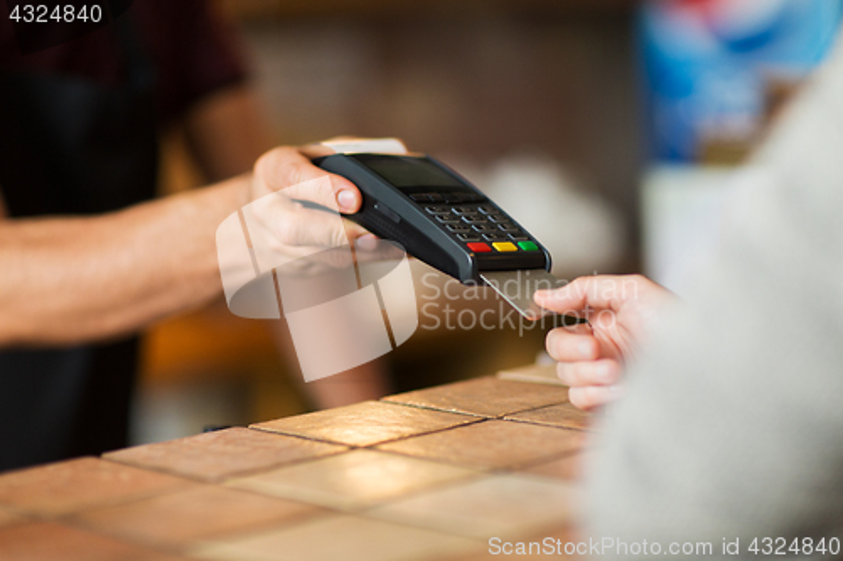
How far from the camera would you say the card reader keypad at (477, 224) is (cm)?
93.3 centimetres
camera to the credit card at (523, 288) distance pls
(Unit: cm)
91.4 centimetres
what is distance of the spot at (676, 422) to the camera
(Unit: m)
0.618 metres
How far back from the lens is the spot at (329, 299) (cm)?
131.6 centimetres
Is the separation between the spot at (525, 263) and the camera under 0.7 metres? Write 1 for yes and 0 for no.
0
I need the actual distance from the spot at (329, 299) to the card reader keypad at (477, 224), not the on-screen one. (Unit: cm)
41.0 centimetres
